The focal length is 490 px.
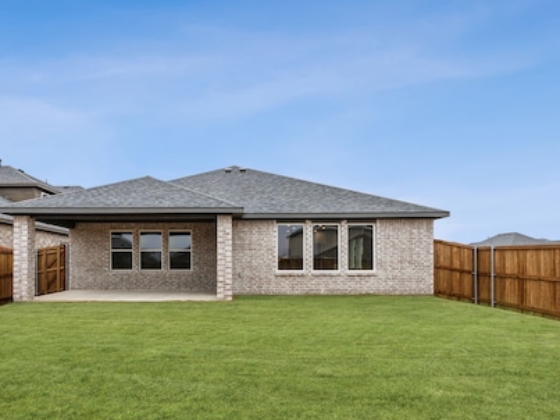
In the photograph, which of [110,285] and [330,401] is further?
[110,285]

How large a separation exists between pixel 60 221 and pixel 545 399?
1694 centimetres

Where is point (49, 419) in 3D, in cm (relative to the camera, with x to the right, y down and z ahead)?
(-219, 199, 448)

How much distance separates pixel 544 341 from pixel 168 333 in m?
6.92

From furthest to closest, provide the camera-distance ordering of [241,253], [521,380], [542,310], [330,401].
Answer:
[241,253] > [542,310] > [521,380] > [330,401]

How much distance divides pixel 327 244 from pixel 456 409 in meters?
12.9

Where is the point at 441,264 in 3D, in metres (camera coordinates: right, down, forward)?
(5.85, 2.02, 18.06)

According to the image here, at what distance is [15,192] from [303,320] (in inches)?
901

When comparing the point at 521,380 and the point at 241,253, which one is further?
the point at 241,253

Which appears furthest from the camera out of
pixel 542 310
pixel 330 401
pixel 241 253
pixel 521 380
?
pixel 241 253

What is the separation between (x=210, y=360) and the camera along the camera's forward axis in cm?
695

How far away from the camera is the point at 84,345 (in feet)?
26.3

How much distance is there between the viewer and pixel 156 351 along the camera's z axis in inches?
298

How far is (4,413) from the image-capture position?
462 cm

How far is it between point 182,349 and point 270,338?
1744 mm

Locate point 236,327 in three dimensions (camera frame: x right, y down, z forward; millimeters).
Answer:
(-903, 2443, 10026)

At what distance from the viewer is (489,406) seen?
16.8ft

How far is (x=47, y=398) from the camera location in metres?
5.12

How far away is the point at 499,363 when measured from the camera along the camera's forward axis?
710cm

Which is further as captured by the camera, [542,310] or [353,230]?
[353,230]

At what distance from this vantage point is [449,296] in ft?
57.5

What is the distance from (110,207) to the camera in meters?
14.7

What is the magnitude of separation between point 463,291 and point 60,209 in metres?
13.5
